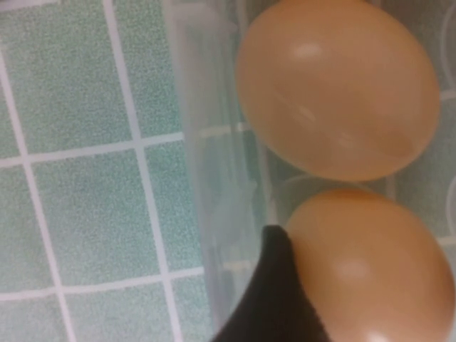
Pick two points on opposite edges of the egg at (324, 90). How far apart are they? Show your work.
True size ≈ 4.9 cm
Opposite edges: (237, 90), (438, 90)
Size in pixels = 438 − 237 = 201 px
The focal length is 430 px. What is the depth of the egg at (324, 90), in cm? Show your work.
Depth = focal length × true size / size in pixels = 430 × 4.9 / 201 = 10.5 cm
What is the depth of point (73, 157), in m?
0.144
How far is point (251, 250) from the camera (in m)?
0.149
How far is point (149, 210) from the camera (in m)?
0.147
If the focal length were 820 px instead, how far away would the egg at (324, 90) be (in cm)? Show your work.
Depth = focal length × true size / size in pixels = 820 × 4.9 / 201 = 20.0 cm
